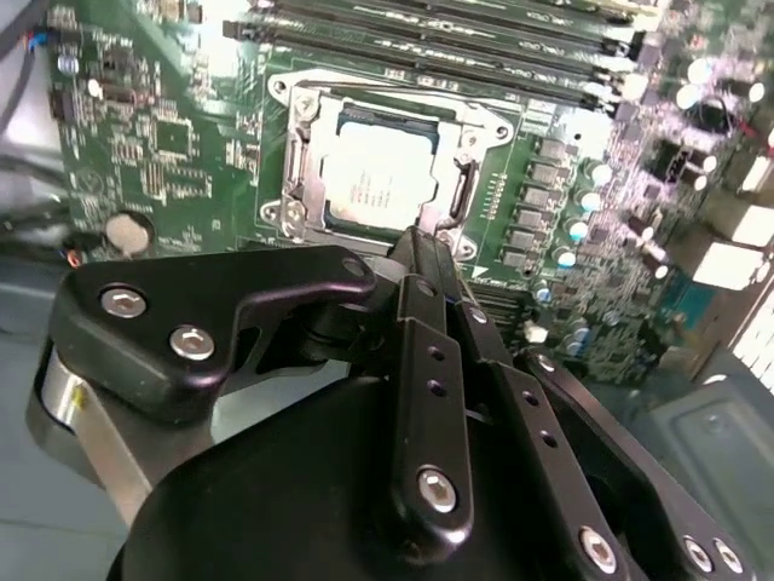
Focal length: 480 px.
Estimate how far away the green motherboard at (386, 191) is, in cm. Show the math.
Actual size ≈ 29.6 cm
Edges: (70, 191), (725, 191)
Size in pixels = 725 - 70 = 655 px
Distance from the camera = focal length * actual size / size in pixels = 480 * 29.6 / 655 = 21.7 cm
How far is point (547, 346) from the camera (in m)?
0.255
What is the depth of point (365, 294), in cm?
11.2
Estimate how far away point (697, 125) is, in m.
0.198
